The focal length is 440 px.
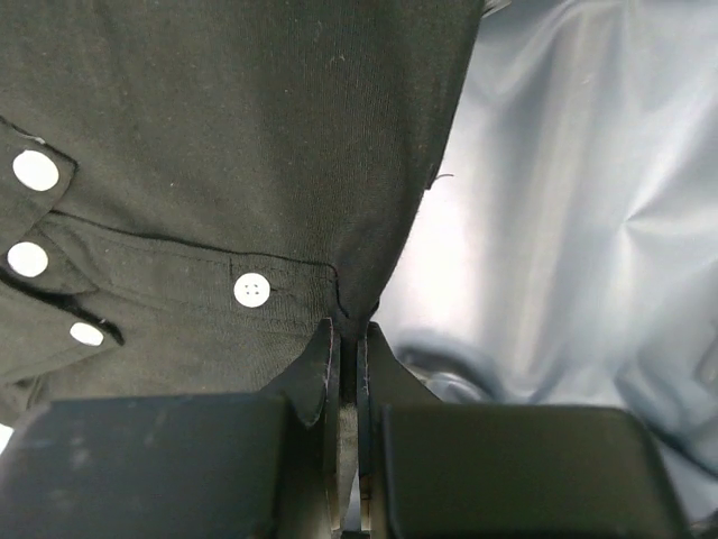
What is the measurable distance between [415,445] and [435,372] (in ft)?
1.067

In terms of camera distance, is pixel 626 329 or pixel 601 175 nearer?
pixel 601 175

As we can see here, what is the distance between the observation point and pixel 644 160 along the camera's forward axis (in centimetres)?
25.6

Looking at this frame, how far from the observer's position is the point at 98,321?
7.54 inches

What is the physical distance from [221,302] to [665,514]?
157 mm

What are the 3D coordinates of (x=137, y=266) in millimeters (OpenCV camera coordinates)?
(-86, -1, 168)

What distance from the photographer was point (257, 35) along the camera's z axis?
4.99 inches

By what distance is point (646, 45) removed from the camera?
0.224 metres

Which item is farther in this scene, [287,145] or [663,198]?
[663,198]

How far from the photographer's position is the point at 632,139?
25.0 cm

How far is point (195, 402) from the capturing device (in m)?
0.034

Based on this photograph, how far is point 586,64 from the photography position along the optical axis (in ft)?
0.752

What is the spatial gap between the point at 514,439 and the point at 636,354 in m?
0.363

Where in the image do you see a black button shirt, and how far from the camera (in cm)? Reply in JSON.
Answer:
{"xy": [224, 135], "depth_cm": 14.1}

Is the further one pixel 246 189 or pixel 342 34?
pixel 246 189

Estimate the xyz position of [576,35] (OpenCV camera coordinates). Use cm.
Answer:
(11.0, -12.0, 22.3)

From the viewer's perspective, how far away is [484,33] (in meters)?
0.228

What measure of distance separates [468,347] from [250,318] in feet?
0.699
